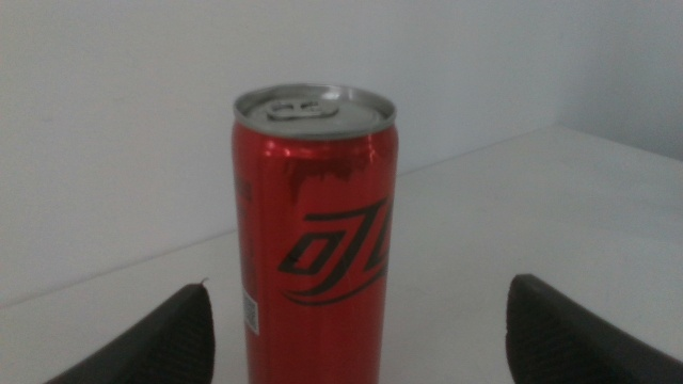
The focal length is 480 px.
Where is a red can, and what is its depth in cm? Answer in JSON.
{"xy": [316, 138], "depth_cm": 13.5}
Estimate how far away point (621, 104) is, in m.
0.680
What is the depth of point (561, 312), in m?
0.095
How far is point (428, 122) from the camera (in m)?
0.458
